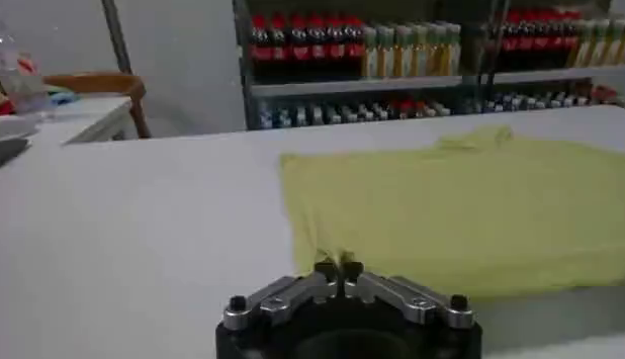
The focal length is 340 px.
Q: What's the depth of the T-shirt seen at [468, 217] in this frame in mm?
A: 379 millimetres
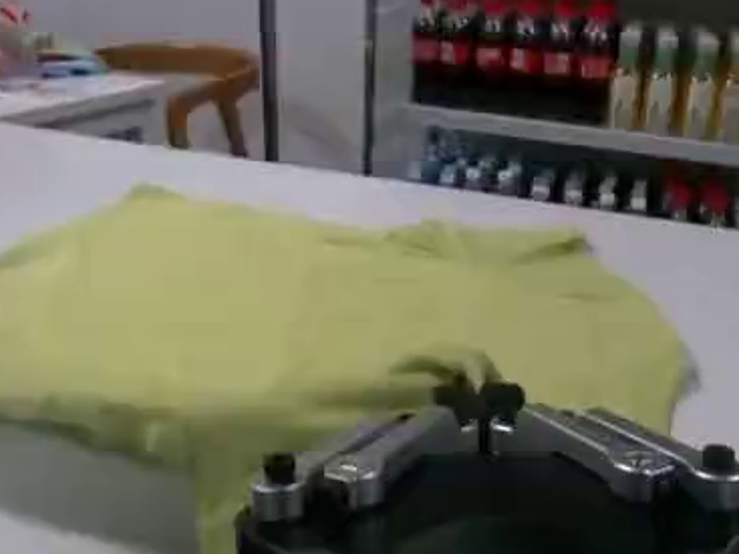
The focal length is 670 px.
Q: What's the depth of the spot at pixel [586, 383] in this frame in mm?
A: 391 millimetres
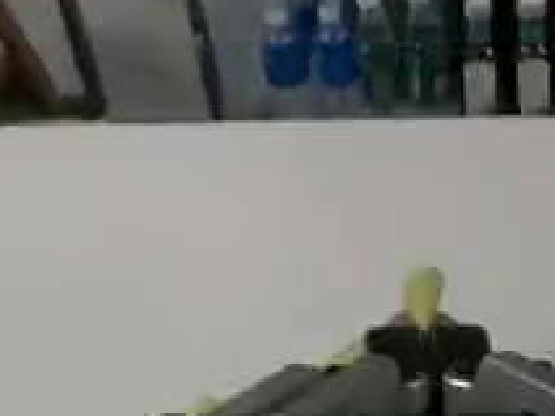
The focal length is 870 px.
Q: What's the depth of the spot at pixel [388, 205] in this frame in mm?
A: 388 millimetres
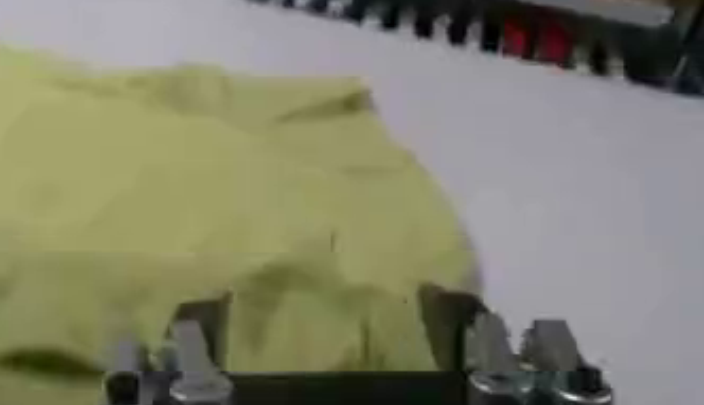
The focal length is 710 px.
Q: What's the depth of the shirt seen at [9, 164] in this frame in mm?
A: 392 millimetres
